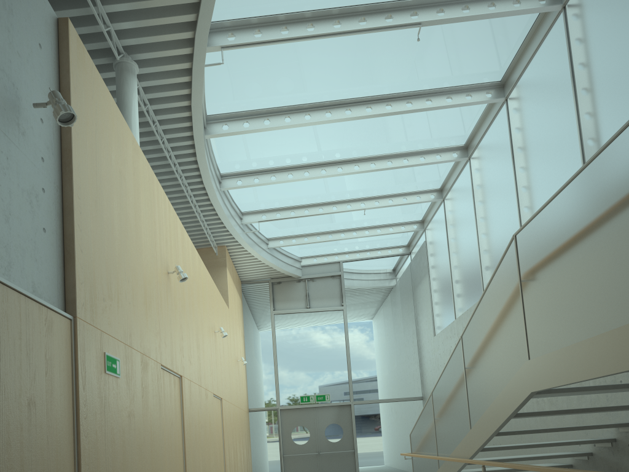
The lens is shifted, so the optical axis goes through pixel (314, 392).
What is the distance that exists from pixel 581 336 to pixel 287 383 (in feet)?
36.4

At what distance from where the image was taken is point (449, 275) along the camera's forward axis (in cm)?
1110

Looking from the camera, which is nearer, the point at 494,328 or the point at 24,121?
the point at 24,121

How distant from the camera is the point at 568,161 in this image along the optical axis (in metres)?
6.16

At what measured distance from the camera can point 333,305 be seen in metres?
14.4

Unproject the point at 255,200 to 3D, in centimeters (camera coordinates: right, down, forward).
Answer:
(-117, -383, 1044)

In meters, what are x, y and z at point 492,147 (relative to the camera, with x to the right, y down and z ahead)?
(2.85, -3.91, 8.34)

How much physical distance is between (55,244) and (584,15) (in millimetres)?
6015

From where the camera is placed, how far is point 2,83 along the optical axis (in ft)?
9.05

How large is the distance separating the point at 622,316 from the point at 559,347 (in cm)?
70

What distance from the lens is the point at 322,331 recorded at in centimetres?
1425

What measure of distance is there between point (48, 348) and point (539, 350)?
10.8 feet

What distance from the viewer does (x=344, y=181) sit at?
33.3 feet

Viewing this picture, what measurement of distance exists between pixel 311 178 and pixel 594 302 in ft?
23.8

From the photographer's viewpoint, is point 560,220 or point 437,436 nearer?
point 560,220

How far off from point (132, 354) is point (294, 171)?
6226 mm

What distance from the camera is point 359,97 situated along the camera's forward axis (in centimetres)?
754

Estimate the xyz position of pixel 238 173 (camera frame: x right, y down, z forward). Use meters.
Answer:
(-1.34, -3.87, 9.22)

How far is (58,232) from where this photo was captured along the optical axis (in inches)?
130

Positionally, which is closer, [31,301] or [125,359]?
[31,301]

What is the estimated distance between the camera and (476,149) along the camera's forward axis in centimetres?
903

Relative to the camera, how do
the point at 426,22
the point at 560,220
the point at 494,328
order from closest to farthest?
the point at 560,220
the point at 494,328
the point at 426,22

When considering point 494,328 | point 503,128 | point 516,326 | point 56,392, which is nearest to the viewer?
point 56,392
